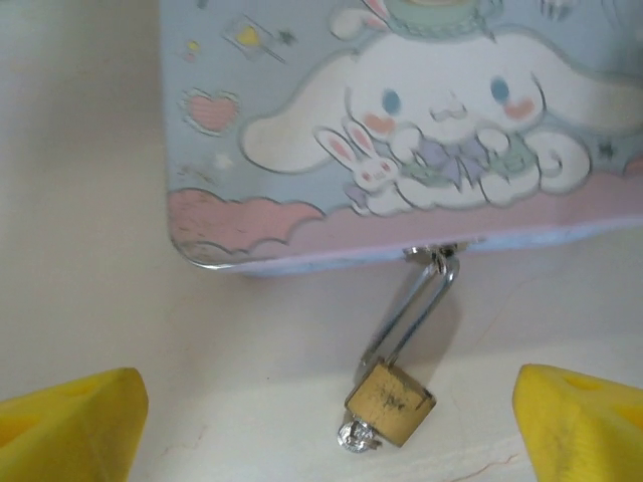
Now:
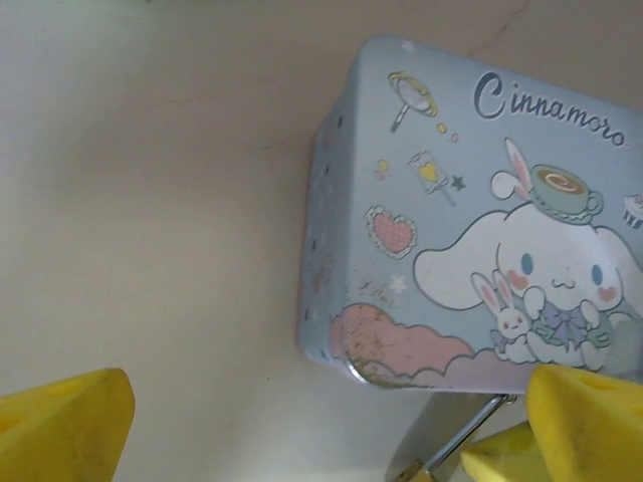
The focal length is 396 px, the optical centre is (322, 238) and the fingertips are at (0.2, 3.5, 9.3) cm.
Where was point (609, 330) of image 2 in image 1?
[526, 154]
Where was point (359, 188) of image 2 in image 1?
[168, 76]
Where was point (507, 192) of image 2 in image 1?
[355, 28]
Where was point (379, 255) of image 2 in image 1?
[197, 137]
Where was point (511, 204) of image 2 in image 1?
[362, 40]
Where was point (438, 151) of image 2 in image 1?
[256, 10]
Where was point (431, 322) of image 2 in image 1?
[267, 192]
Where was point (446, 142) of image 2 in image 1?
out of view
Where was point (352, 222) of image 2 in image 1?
[164, 111]
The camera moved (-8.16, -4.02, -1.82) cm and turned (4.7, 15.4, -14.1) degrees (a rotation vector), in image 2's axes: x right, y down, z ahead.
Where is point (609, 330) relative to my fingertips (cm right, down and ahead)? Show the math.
In image 1: (526, 154)
Lens distortion: small
Without the rotation = (526, 154) rotated by (-4.7, -15.4, 14.1) degrees = (413, 228)
Shift in x = 413 - 609 = -196 px
Pixels from centre = 413 - 322 = 91 px
Depth = (focal length × move right - pixels from centre × move ahead) / shift = (396 × (-8.16) - 91 × (-1.82)) / (-196) = (-3231.36 - (-165.62)) / (-196) = -3065.74 / (-196) = 15.6 cm
Right of the camera = (x - centre x) × depth / focal length = (609 - 322) × 15.6 / 396 = 11.3 cm
Down from the camera = (y - centre y) × depth / focal length = (330 - 238) × 15.6 / 396 = 3.6 cm
Offset = (right, down, depth) - fingertips = (11.3, 3.6, 15.6) - (0.2, 3.5, 9.3) = (11.1, 0.1, 6.3) cm
Between the fingers? no
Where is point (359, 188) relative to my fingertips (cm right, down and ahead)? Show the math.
In image 1: (168, 76)
Lens distortion: small
Without the rotation = (168, 76) rotated by (-4.7, -15.4, 14.1) degrees = (86, 44)
Shift in x = 86 - 359 = -273 px
Pixels from centre = 86 - 322 = -236 px
Depth = (focal length × move right - pixels from centre × move ahead) / shift = (396 × (-8.16) - (-236) × (-1.82)) / (-273) = (-3231.36 - 429.52) / (-273) = -3660.88 / (-273) = 13.4 cm
Right of the camera = (x - centre x) × depth / focal length = (359 - 322) × 13.4 / 396 = 1.3 cm
Down from the camera = (y - centre y) × depth / focal length = (188 - 238) × 13.4 / 396 = -1.7 cm
Offset = (right, down, depth) - fingertips = (1.3, -1.7, 13.4) - (0.2, 3.5, 9.3) = (1.1, -5.2, 4.1) cm
Between the fingers? no
